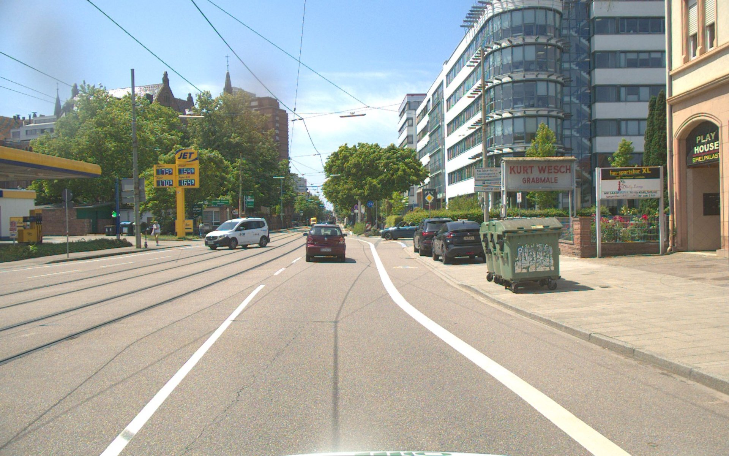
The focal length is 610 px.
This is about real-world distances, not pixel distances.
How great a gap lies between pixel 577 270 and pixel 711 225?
689 centimetres

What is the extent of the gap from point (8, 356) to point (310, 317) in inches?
171

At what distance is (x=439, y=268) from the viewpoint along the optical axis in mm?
20863

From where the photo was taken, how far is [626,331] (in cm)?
816

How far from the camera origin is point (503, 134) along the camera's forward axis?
56.8 m

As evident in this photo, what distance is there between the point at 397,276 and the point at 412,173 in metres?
44.4

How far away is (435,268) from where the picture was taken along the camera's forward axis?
21.1 metres

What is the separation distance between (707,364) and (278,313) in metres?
6.66

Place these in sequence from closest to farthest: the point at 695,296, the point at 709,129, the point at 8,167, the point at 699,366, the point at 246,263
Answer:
the point at 699,366, the point at 695,296, the point at 709,129, the point at 246,263, the point at 8,167

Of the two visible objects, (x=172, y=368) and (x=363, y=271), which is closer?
(x=172, y=368)

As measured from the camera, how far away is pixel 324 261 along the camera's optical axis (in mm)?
24719

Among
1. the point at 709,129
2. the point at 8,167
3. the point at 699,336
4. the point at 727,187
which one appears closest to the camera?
the point at 699,336

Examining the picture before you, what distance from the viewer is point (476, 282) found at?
15.3 meters

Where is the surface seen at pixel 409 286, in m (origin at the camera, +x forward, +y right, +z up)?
(15.17, 0.97, -1.47)

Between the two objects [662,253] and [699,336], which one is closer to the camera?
[699,336]

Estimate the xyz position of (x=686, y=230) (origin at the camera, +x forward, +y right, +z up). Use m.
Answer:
(20.42, 10.52, -0.19)

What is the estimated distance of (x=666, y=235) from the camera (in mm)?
20940

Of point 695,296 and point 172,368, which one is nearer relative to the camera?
point 172,368

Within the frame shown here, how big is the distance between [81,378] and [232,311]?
4.69 m

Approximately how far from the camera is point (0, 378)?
6450 mm

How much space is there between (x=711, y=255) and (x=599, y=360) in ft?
43.3

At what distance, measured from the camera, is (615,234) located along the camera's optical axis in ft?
68.2

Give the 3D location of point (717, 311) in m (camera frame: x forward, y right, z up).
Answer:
(9.28, 5.25, -1.26)
